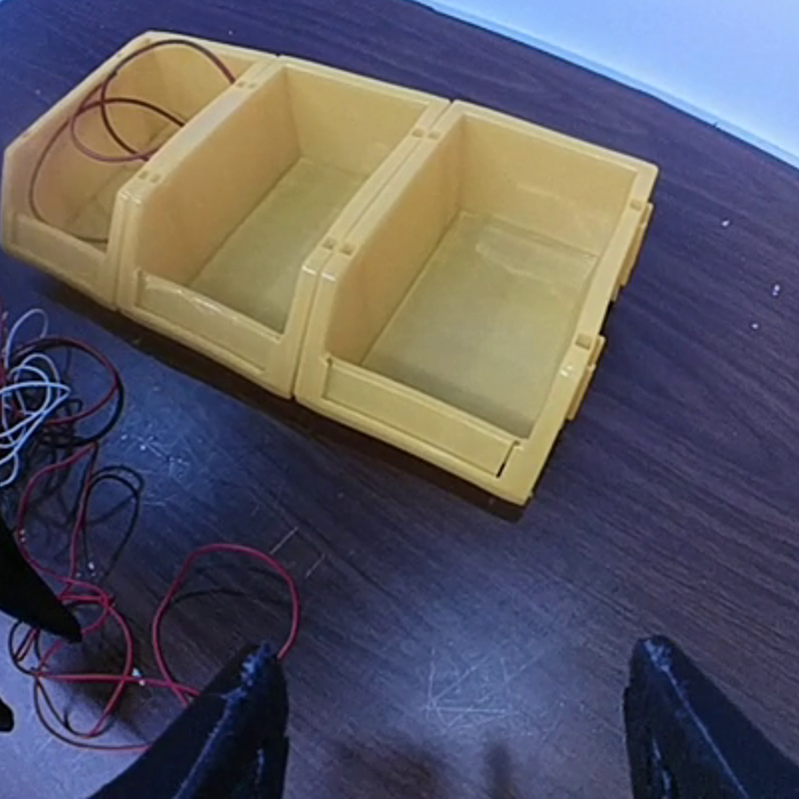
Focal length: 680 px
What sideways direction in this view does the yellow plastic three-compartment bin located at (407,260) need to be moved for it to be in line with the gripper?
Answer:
right
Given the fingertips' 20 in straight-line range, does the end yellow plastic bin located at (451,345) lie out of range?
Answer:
no
